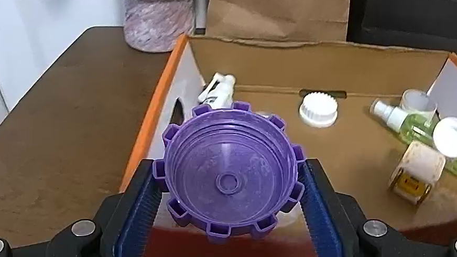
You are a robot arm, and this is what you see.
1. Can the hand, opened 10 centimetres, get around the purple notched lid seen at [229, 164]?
yep
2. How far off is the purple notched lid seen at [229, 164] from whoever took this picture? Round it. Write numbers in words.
twelve centimetres
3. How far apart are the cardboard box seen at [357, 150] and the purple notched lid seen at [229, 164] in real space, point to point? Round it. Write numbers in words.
twenty-one centimetres
